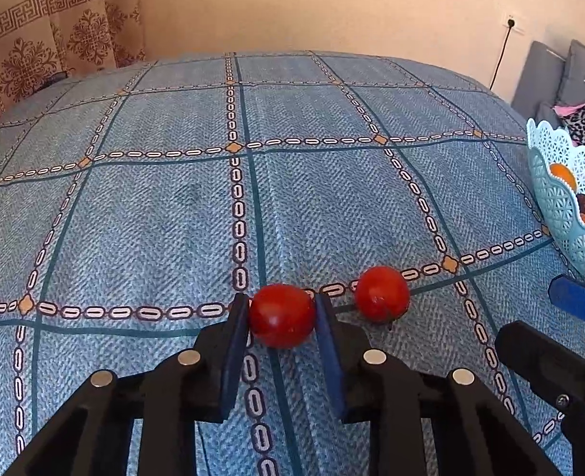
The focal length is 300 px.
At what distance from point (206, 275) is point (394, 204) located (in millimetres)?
128

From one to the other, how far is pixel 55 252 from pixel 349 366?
6.79 inches

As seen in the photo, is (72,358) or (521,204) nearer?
(72,358)

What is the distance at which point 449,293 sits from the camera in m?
0.151

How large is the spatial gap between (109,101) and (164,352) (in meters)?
0.280

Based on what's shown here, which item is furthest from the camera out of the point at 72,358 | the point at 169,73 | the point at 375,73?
the point at 375,73

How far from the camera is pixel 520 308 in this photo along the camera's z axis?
0.474 ft

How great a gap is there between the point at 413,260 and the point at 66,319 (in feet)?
0.650

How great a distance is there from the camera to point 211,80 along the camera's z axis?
29.7 centimetres

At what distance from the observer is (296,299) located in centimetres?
11.5

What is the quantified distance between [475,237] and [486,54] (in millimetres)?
1327

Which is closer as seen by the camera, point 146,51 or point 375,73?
point 375,73

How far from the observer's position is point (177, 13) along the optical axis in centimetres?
73.0

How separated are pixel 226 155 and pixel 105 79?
11.18 inches

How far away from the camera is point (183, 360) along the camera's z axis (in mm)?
76

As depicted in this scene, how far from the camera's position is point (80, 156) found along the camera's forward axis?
7.75 inches

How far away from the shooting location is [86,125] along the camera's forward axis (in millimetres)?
222

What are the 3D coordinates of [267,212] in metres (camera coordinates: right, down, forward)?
(-0.016, -0.016, 0.179)

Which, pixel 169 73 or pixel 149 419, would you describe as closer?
pixel 149 419

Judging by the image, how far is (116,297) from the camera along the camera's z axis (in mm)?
130

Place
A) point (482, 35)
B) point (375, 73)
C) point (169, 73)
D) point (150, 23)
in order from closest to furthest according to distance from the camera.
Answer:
point (169, 73)
point (375, 73)
point (150, 23)
point (482, 35)

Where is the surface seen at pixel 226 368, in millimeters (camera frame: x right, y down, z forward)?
(-19, 38, 78)

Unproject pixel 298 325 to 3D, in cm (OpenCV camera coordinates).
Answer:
(0.2, 3.4, 11.2)
